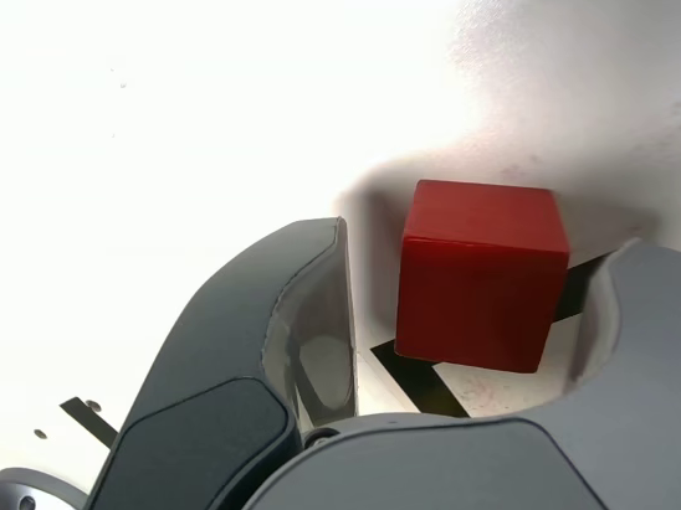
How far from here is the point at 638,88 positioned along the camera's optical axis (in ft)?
0.423

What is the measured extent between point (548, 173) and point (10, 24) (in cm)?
18.1

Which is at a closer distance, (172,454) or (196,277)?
(172,454)

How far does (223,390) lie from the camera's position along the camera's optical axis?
7.3 cm

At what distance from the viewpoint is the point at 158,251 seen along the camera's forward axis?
0.647 feet

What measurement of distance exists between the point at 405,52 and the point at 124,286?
152 mm

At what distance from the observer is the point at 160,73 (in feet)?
0.520

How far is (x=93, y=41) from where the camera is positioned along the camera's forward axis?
0.520ft

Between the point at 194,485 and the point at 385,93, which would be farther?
the point at 385,93

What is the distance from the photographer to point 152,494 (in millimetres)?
61

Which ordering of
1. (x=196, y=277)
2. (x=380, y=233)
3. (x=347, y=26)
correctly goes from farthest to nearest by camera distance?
(x=196, y=277), (x=380, y=233), (x=347, y=26)

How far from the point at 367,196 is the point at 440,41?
0.052 m

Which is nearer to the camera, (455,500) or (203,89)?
(455,500)

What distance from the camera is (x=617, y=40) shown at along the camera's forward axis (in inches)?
4.92

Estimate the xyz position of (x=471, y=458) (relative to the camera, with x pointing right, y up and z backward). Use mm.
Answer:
(15, -24, -56)

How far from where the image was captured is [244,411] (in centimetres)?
7.0

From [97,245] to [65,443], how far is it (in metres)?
0.168

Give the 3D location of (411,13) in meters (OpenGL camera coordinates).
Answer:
(0.019, 0.066, -0.133)

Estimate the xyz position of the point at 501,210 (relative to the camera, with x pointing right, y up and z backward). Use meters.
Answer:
(0.045, 0.012, -0.135)

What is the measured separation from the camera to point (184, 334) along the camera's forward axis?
86mm

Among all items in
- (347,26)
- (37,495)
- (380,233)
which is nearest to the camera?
(347,26)

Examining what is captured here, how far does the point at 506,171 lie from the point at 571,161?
0.72 inches

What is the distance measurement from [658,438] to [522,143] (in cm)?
10.4
